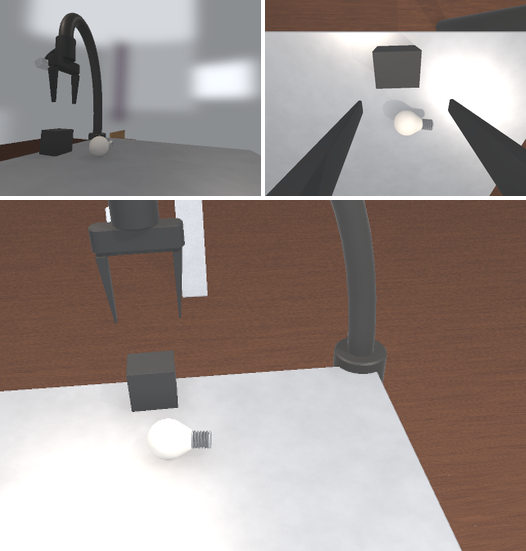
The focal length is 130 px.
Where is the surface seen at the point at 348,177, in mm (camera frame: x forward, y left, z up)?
(439, 159, -267)

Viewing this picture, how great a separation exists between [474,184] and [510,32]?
1.623 feet

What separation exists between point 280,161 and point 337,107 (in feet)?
0.940

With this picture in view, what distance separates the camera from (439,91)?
0.962ft

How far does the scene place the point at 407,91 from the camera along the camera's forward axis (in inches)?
11.51

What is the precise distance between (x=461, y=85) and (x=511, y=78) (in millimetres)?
108

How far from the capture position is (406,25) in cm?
93.2

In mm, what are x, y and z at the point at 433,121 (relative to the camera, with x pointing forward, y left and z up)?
(333, -99, -60)

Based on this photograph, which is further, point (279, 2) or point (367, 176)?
point (279, 2)

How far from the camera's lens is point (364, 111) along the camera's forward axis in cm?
31.6

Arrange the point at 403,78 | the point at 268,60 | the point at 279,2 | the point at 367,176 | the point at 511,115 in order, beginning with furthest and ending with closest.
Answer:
the point at 279,2 → the point at 367,176 → the point at 511,115 → the point at 268,60 → the point at 403,78

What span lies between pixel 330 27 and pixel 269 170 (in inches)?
35.43

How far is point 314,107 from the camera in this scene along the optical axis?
30.7 centimetres

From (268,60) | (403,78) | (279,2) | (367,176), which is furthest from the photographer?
(279,2)

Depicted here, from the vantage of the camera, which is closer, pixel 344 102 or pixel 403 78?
pixel 403 78

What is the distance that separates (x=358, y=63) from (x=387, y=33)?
0.081 m

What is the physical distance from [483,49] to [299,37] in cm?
34.7

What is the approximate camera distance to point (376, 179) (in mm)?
448

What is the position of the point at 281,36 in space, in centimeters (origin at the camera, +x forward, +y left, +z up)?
(23.6, 20.7, 11.1)

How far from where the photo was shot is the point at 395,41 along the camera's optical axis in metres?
0.243

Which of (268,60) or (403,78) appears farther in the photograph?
(268,60)

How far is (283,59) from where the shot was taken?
0.255 meters

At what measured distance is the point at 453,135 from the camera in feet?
1.171
